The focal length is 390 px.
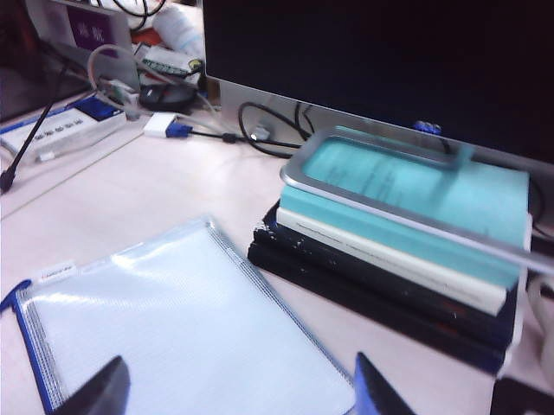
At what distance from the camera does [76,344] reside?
39.2 centimetres

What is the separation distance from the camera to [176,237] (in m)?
0.51

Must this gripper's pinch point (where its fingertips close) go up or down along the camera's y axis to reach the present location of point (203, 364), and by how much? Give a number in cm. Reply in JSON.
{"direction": "down", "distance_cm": 11.7}

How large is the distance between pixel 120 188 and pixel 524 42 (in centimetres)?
52.1

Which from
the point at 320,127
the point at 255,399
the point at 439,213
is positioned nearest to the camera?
the point at 255,399

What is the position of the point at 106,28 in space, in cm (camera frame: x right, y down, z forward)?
(-32.6, -32.9, 73.4)

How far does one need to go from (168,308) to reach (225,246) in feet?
0.35

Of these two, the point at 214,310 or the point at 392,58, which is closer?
the point at 392,58

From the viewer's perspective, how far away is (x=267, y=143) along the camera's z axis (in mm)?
691

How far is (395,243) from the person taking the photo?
41.6 cm

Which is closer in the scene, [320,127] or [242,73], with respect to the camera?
[242,73]

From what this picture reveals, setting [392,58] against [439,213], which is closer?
[392,58]

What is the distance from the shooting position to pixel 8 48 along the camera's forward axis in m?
0.76

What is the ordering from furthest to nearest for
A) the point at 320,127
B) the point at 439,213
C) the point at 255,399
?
the point at 320,127
the point at 439,213
the point at 255,399

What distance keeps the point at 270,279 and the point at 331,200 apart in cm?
12.2

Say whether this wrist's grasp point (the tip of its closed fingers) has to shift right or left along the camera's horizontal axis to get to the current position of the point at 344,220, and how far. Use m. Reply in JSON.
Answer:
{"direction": "right", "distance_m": 0.078}

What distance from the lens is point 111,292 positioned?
1.451ft

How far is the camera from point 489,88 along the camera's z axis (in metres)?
0.35

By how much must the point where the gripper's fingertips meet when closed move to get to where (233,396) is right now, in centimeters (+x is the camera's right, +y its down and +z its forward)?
(-3.6, 13.7, 26.6)

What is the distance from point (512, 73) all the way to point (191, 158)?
47.2cm

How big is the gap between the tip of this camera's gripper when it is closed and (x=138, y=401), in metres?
0.32

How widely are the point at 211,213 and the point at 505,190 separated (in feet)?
1.23

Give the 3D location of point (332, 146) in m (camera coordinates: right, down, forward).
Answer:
(0.067, -0.079, 0.517)

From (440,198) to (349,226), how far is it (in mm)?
109

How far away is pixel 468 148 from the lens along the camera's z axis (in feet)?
1.49

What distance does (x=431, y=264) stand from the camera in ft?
1.33

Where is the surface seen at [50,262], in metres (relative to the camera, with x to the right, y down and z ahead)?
(-0.276, 0.067, 0.471)
